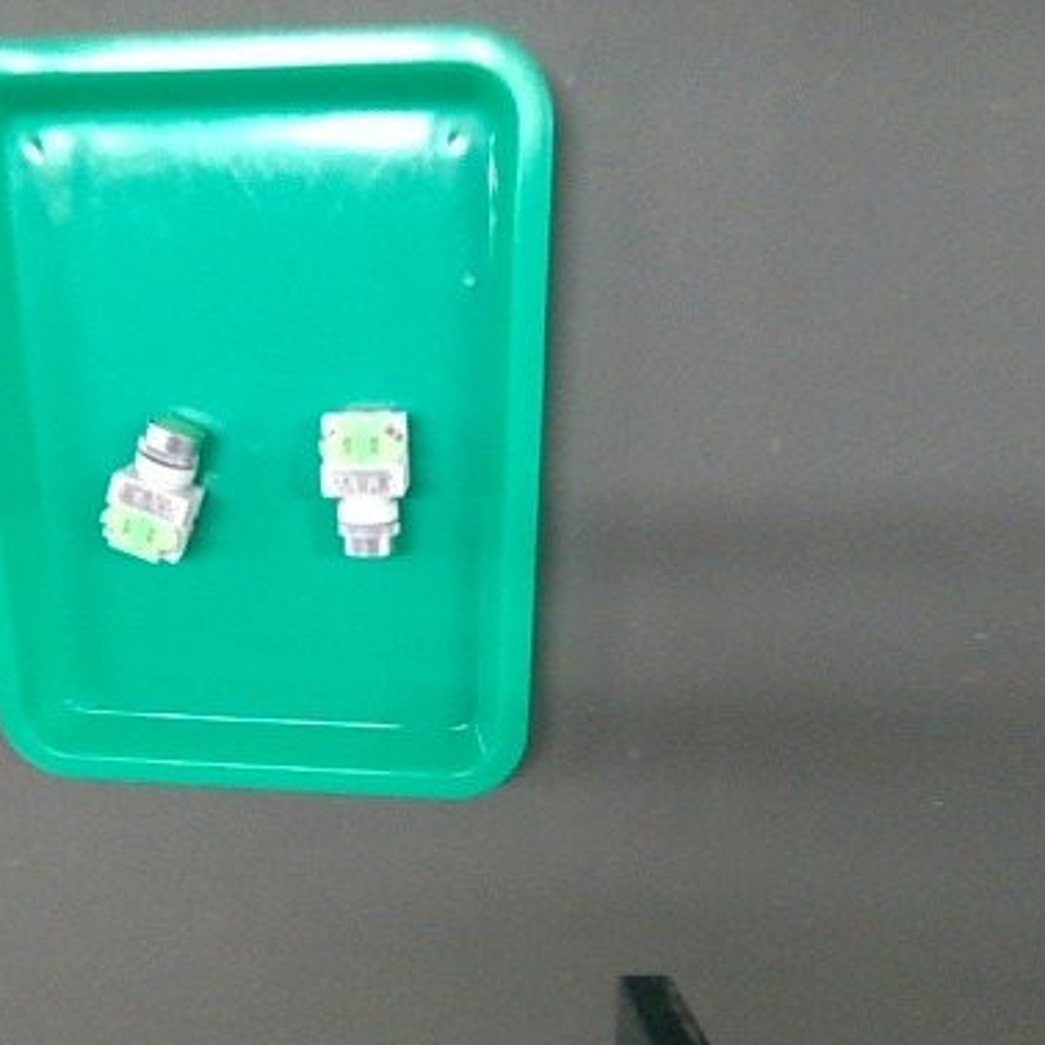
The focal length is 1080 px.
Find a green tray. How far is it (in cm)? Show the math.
Position in the image: (247, 233)
Edges: (234, 37), (234, 783)
Span in the image = 783 − 37 = 746 px
Actual span ≈ 33.0 cm
Distance from the camera = focal length × actual span / span in the image = 1080 × 33.0 / 746 = 47.8 cm
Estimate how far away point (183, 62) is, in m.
0.432
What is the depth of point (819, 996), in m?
0.562
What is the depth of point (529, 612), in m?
0.484
